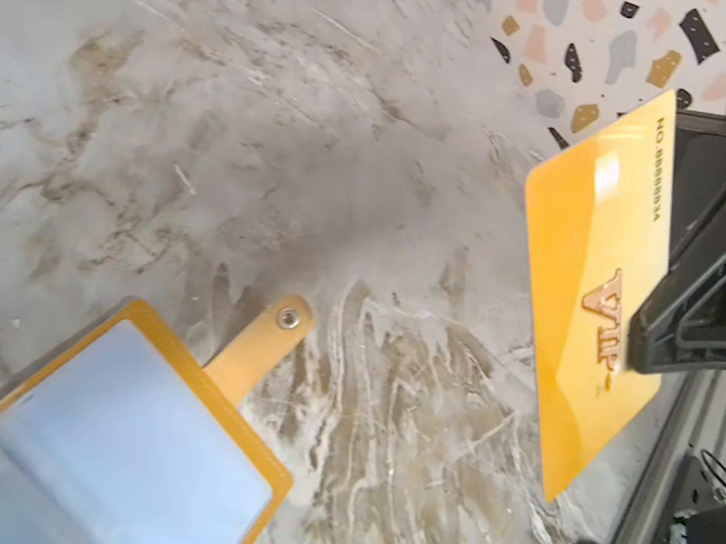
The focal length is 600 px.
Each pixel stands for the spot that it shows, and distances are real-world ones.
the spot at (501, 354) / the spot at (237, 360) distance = 21.2 centimeters.
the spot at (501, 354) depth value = 43.1 centimeters.
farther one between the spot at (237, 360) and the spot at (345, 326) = The spot at (345, 326).
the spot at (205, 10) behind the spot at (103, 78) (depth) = 7.5 centimeters.
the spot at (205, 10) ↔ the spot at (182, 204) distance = 15.0 centimeters.
